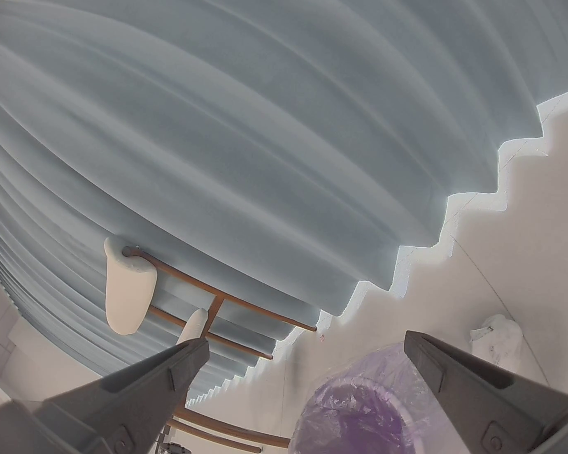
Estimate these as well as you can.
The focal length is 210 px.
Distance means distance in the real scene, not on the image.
The distance from the spot at (x=261, y=52) to the spot at (x=307, y=134) is 18 centimetres.
The spot at (x=236, y=61) is at a depth of 32 centimetres.
The camera's distance to the spot at (x=240, y=267) comes out to 57 centimetres.
As for the spot at (x=417, y=298) and the spot at (x=359, y=47), the farther away is the spot at (x=417, y=298).
The z-distance from the camera to the spot at (x=199, y=229) is 54 centimetres.
Measured in 3D, the distance from the spot at (x=359, y=47) to the spot at (x=236, y=61) is 21 centimetres.
The spot at (x=261, y=52) lies at roughly 33 centimetres from the camera.
In camera coordinates, the spot at (x=307, y=134) has a depth of 35 centimetres.
